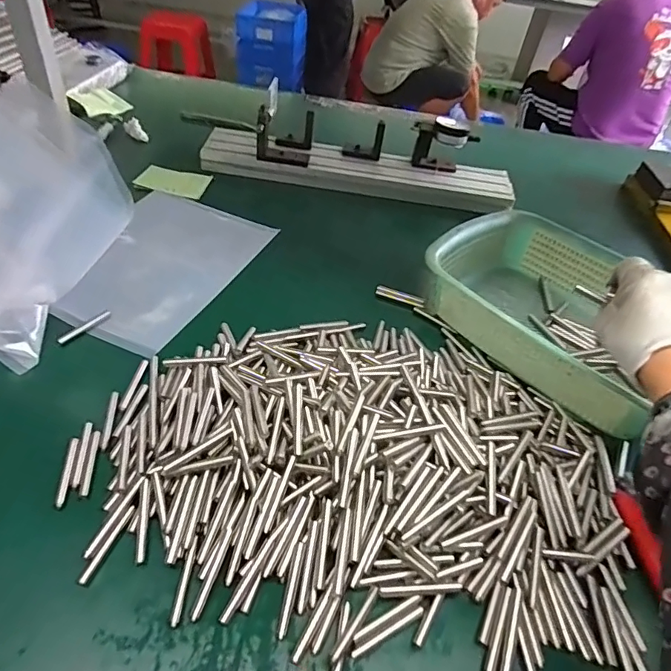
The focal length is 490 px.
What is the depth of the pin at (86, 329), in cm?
49.6
